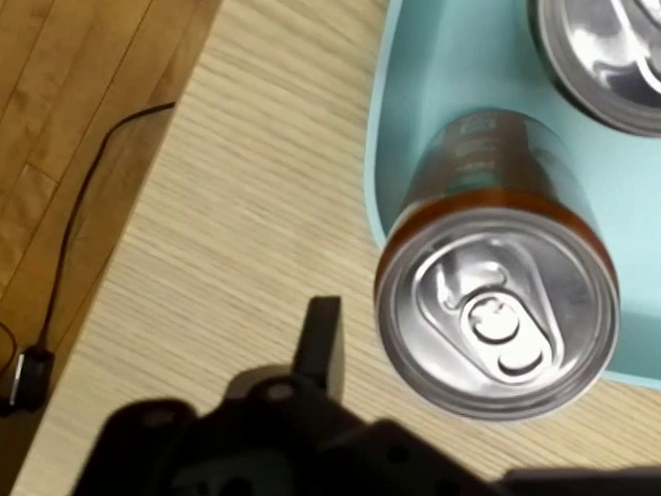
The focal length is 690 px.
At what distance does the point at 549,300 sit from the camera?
146 mm

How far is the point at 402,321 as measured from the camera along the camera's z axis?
0.155 meters

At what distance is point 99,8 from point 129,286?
32.61 inches

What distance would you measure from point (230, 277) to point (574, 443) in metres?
0.159

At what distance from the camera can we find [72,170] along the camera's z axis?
3.614 feet

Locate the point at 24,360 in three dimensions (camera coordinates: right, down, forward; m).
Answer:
(-0.513, 0.191, 1.226)

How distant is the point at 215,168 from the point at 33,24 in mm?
897

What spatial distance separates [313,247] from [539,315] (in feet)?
0.444

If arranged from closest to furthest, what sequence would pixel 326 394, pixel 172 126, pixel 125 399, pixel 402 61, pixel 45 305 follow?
1. pixel 326 394
2. pixel 402 61
3. pixel 172 126
4. pixel 125 399
5. pixel 45 305

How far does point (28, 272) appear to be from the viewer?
118.3 cm

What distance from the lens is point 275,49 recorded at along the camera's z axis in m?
0.248

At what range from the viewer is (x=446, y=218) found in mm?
145

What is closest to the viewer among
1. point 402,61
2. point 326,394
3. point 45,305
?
point 326,394

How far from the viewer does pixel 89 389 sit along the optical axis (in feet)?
1.031

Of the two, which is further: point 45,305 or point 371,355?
point 45,305

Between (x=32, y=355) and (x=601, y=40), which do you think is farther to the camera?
(x=32, y=355)

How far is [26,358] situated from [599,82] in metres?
1.247

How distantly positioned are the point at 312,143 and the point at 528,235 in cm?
12.9

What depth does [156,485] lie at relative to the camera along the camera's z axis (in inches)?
3.78

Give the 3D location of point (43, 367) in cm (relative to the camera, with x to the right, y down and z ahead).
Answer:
(-48.4, 20.3, 123.1)

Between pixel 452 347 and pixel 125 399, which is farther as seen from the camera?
pixel 125 399

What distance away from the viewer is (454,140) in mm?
207

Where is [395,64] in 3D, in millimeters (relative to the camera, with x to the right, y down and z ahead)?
(22, -61, 229)
